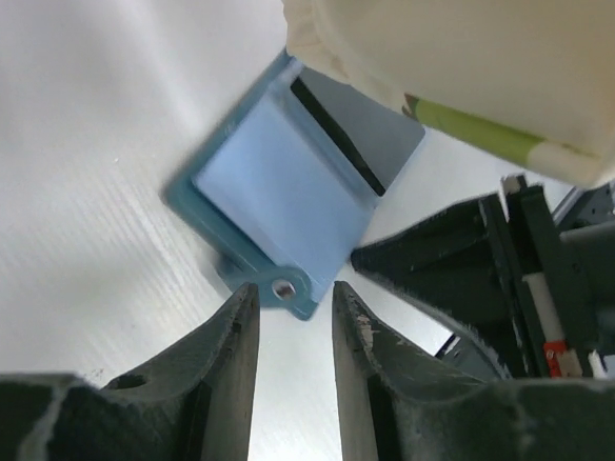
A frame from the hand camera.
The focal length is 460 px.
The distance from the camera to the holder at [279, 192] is 21.9 centimetres.
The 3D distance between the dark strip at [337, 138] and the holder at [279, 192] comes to 4.6 centimetres.
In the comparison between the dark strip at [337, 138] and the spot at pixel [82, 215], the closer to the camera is the spot at pixel [82, 215].
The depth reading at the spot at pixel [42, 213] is 17.2 centimetres.
